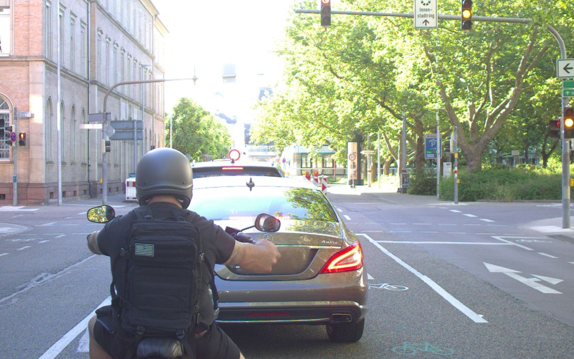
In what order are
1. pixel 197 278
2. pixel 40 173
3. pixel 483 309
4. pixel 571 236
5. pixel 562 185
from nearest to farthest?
pixel 197 278
pixel 483 309
pixel 571 236
pixel 40 173
pixel 562 185

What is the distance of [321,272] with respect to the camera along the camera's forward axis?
920cm

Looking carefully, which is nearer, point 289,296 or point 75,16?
point 289,296

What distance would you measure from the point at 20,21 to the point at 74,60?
549 cm

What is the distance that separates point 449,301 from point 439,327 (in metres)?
2.37

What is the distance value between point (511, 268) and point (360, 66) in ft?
173

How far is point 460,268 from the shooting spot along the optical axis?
18.6 meters

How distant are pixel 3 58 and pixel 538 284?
36017mm

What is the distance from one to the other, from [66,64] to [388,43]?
1770 centimetres

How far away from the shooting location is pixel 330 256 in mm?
9264

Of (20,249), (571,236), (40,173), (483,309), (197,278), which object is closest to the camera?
(197,278)

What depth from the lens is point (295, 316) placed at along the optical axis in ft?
29.6

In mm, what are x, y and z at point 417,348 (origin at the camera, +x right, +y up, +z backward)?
(1113, -1429, -10111)

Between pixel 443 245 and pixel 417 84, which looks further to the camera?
pixel 417 84

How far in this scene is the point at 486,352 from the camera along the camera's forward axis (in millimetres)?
9946

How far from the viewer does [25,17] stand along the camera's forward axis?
158 ft

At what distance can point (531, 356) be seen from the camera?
976cm

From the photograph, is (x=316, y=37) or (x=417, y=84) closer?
(x=417, y=84)

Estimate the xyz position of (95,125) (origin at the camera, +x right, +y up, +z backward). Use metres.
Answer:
(-8.43, 2.36, -51.96)

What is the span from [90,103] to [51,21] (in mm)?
9807

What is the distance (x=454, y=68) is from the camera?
58.7 metres

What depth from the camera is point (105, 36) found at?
60656 mm

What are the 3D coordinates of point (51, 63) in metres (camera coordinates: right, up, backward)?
(-9.62, 4.69, -48.21)
